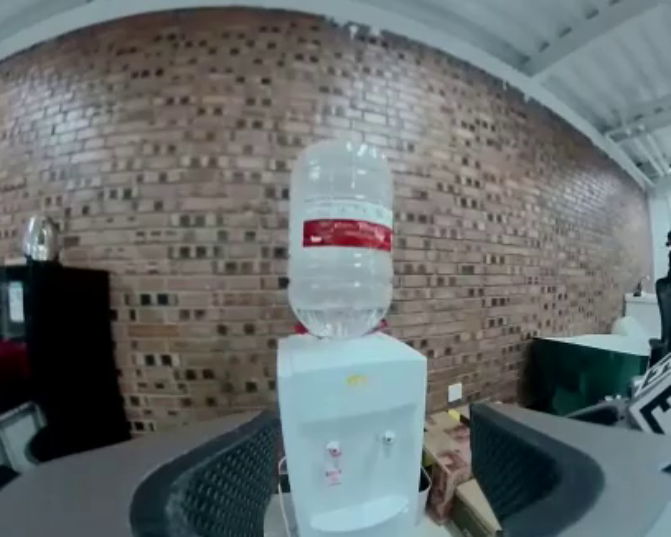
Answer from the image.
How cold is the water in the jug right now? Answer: Can't tell from a photo.
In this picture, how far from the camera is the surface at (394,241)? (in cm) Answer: About 108.0 cm
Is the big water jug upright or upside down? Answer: It's upside down, neck-down on top of the white dispenser.
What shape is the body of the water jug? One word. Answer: Cylindrical
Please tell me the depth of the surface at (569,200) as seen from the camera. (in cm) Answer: About 142.1 cm
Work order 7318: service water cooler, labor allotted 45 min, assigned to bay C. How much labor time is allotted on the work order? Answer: 45 min
